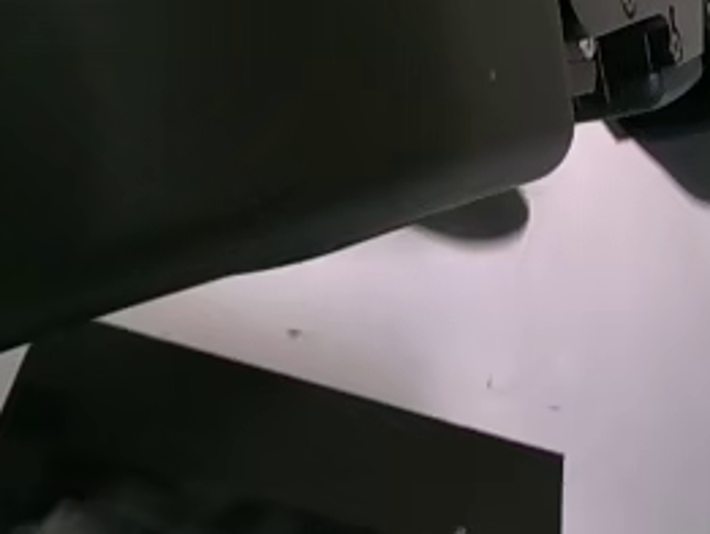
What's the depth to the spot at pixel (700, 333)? 23.5 cm
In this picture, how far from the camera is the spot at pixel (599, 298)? 23.5 cm
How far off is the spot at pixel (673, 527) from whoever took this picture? 21.3 cm
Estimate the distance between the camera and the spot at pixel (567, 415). 22.0 cm
